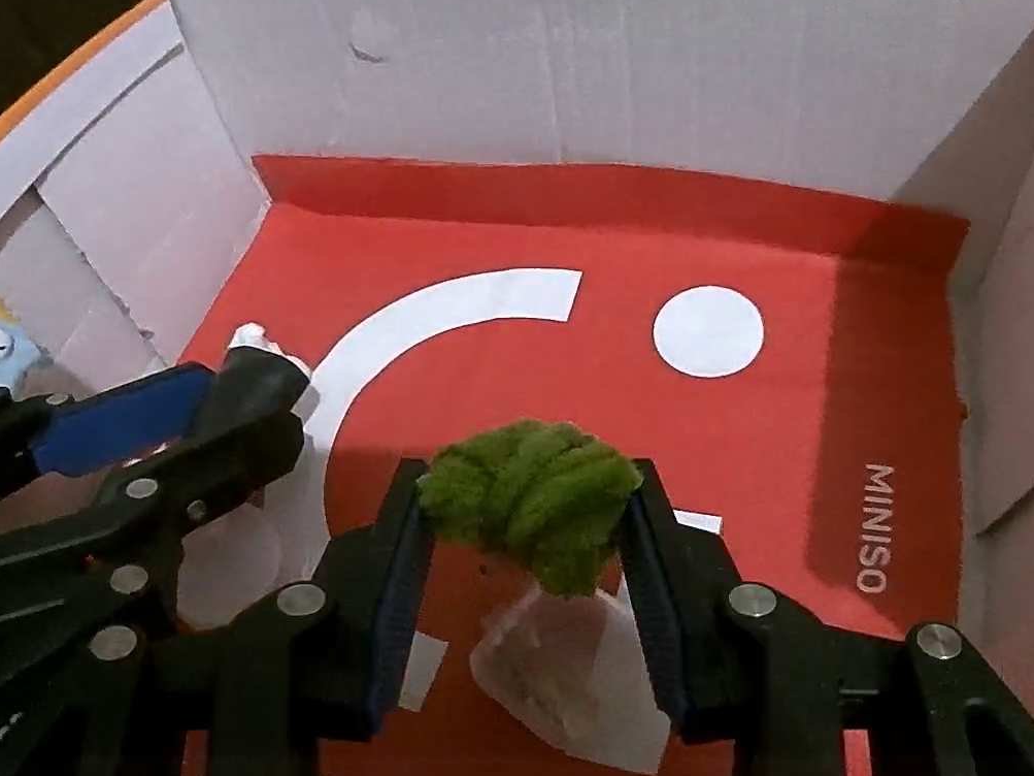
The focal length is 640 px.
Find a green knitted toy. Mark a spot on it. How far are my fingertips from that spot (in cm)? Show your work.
Where the fingertips would meet: at (524, 491), depth ≈ 12.9 cm
Green knitted toy: at (534, 493), depth ≈ 10.2 cm
Ahead = object depth − fingertip depth = 10.2 − 12.9 = -2.7 cm
Right of the fingertips ≈ 0.1 cm
Down from the fingertips ≈ -0.7 cm
Total distance = √(ahead² + right² + down²) = √((-2.7)² + 0.1² + (-0.7)²) = 2.8 cm
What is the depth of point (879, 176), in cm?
15.8
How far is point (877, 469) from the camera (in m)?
0.143
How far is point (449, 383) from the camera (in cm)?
18.9
